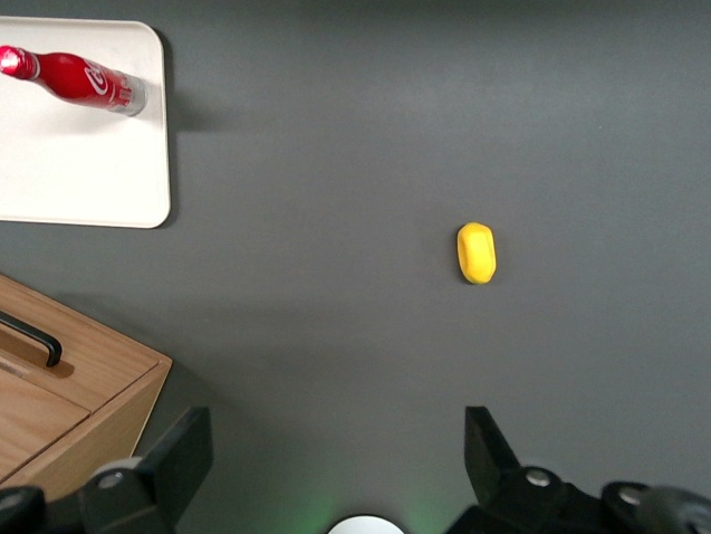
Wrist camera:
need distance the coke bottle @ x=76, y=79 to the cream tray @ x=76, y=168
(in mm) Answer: 181 millimetres
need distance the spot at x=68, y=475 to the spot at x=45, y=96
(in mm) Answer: 484 millimetres
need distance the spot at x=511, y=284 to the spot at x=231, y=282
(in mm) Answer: 396 millimetres
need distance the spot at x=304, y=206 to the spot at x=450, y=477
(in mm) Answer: 471 millimetres
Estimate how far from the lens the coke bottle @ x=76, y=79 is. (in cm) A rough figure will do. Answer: 46 centimetres
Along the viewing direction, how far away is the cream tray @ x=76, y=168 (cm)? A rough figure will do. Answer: 60 centimetres
